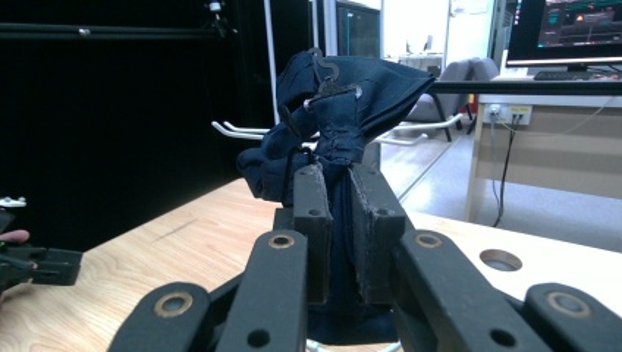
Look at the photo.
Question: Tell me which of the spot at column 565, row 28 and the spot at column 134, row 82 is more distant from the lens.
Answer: the spot at column 565, row 28

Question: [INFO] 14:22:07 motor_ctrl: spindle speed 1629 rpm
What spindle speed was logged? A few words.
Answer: 1629 rpm

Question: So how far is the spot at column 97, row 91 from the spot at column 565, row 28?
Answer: 191.6 cm

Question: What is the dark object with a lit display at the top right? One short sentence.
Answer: It is a computer monitor.

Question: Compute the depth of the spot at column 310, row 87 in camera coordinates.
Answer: 13.1 cm

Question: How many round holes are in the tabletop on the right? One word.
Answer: One

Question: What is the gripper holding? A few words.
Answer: Dark blue fabric

